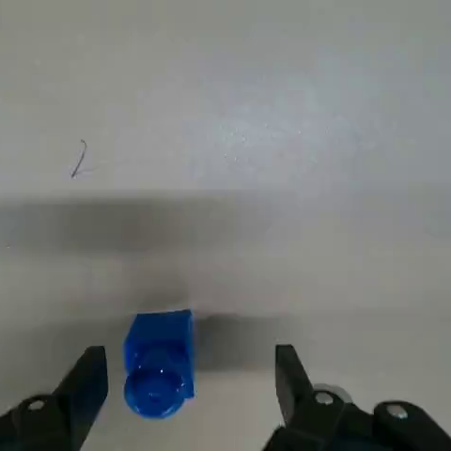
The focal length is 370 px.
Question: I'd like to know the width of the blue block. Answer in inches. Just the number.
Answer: 1.2

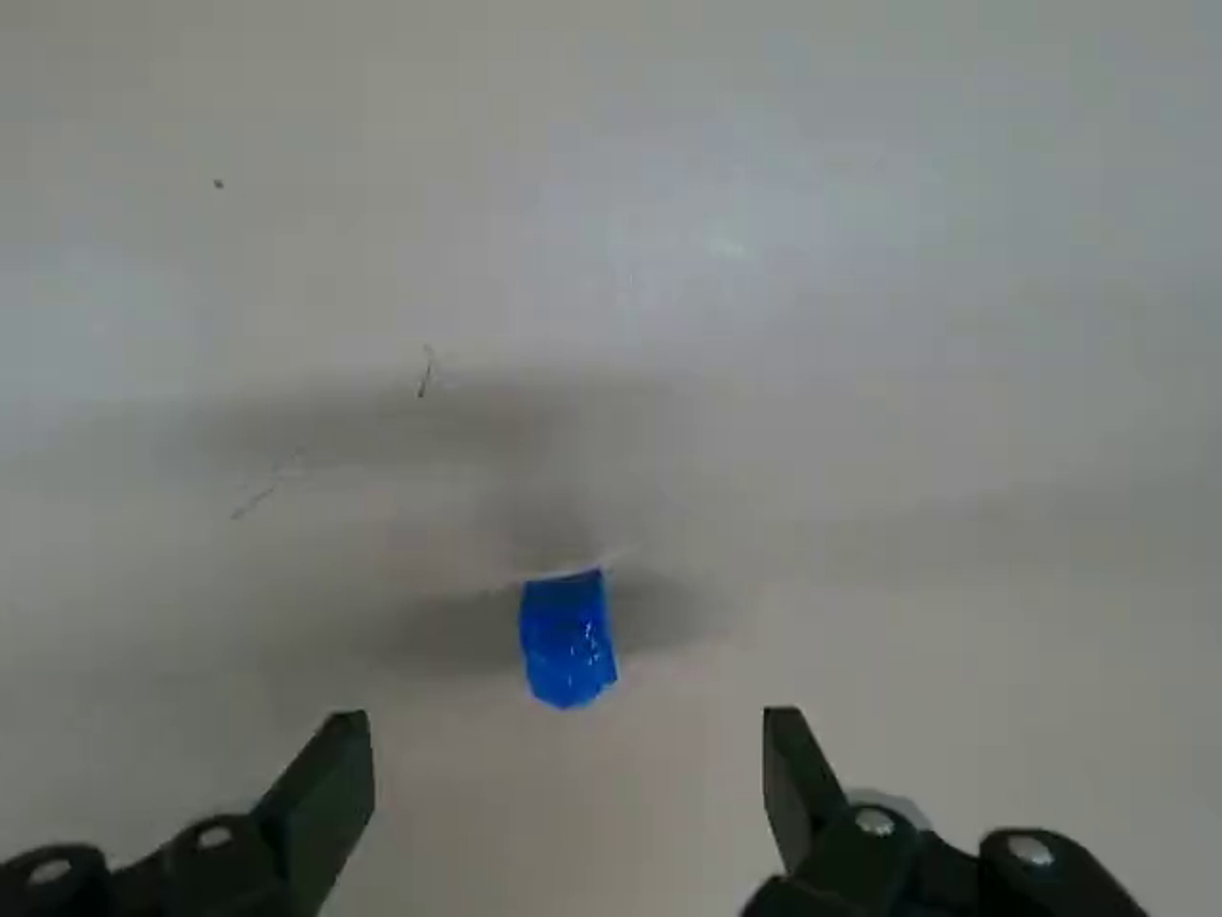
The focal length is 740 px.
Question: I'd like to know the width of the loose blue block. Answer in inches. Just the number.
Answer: 1.2

